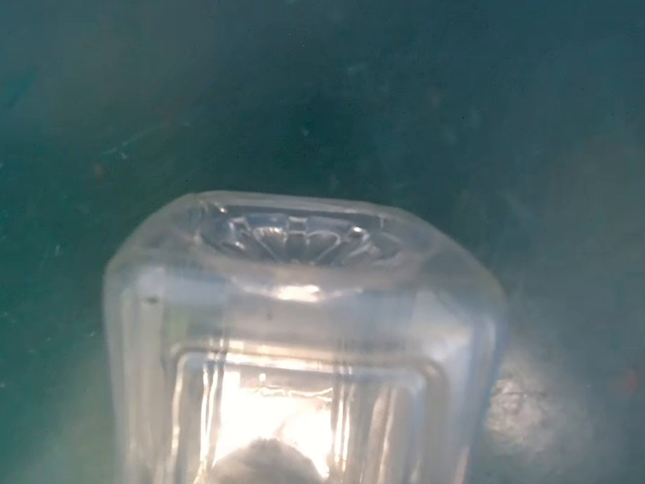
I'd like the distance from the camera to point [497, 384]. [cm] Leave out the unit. 11.8
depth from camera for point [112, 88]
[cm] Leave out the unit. 9.6
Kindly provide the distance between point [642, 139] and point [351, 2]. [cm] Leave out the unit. 7.1
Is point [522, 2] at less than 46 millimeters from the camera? Nope
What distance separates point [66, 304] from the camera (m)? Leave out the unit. 0.110
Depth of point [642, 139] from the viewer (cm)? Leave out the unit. 10.3
